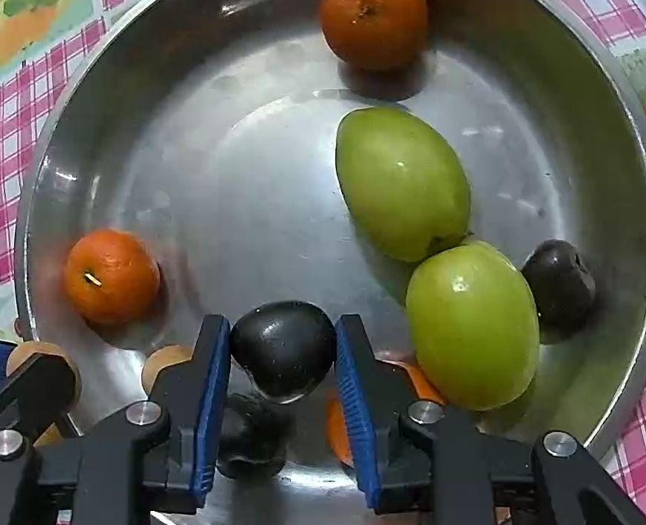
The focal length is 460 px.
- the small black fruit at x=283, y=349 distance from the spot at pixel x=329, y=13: 113 millimeters
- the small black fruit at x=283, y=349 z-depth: 116 millimeters
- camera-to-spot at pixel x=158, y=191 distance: 176 millimeters
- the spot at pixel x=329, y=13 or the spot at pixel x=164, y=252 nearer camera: the spot at pixel x=329, y=13
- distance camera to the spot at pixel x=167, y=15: 157 millimeters
